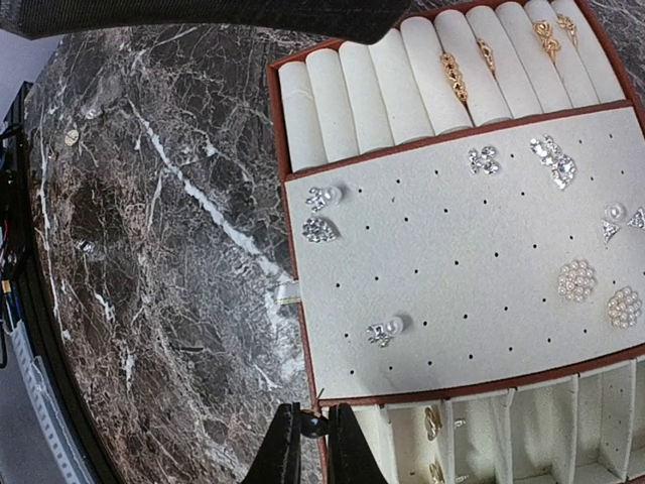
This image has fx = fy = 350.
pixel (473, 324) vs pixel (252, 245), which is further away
pixel (252, 245)
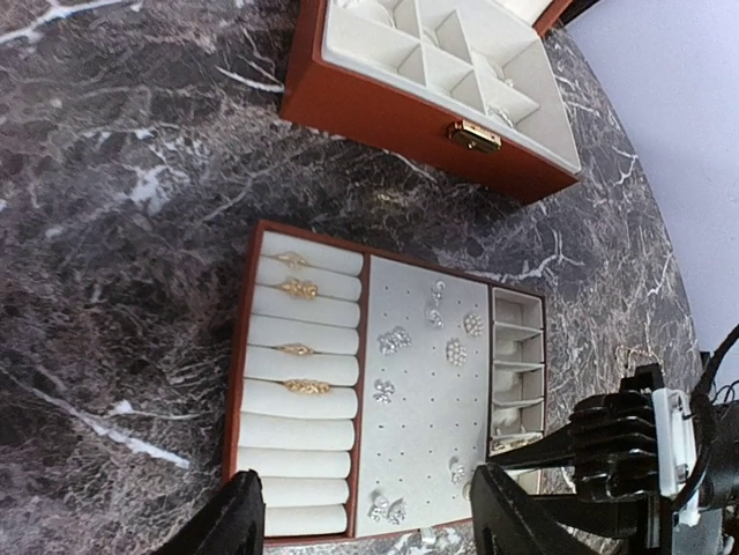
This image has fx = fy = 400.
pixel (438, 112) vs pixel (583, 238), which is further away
pixel (583, 238)
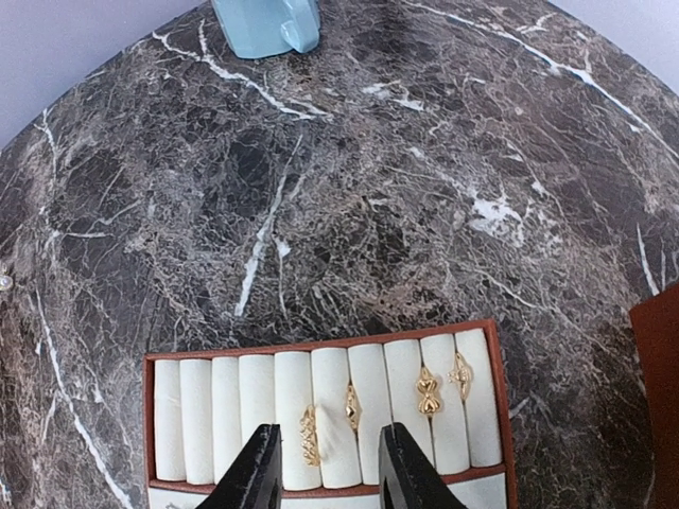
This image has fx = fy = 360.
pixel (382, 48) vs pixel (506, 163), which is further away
pixel (382, 48)
